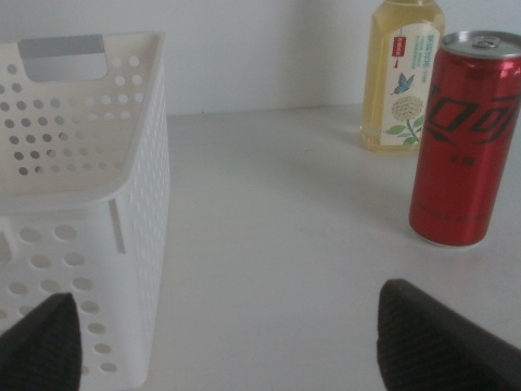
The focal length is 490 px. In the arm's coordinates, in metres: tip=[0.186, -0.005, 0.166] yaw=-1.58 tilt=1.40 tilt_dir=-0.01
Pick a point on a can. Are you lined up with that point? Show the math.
Can: at (462, 137)
Spot straight below the gripper: below the image
Gap right in the image ≈ 0.154 m
Gap up in the image ≈ 0.205 m
Image right, in the arm's axes = (cos(yaw), sin(yaw)) = (cos(-1.58), sin(-1.58)) = (-0.009, -1.000)
Image up, in the arm's axes = (-sin(yaw), cos(yaw)) = (1.000, -0.009)
Move = gap right × image right + gap up × image up = 0.154 × (-0.009, -1.000) + 0.205 × (1.000, -0.009) = (0.204, -0.156) m
Goal = tip + move = (0.186, -0.005) + (0.204, -0.156) = (0.390, -0.161) m
Distance to move = √(0.204² + (-0.156)²) = 0.257 m
Lined up (within 0.02 m)? 0.257 ≥ 0.02, so no
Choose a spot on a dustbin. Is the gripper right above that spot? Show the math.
Dustbin: at (34, 186)
Spot straight below the gripper: below the image
Gap right in the image ≈ -0.185 m
Gap up in the image ≈ 0.333 m
Image right, in the arm's axes = (cos(yaw), sin(yaw)) = (cos(-1.58), sin(-1.58)) = (-0.009, -1.000)
Image up, in the arm's axes = (-sin(yaw), cos(yaw)) = (1.000, -0.009)
Move = gap right × image right + gap up × image up = -0.185 × (-0.009, -1.000) + 0.333 × (1.000, -0.009) = (0.335, 0.182) m
Goal = tip + move = (0.186, -0.005) + (0.335, 0.182) = (0.521, 0.177) m
Distance to move = √(0.335² + 0.182²) = 0.381 m
Lined up (within 0.02 m)? 0.381 ≥ 0.02, so no
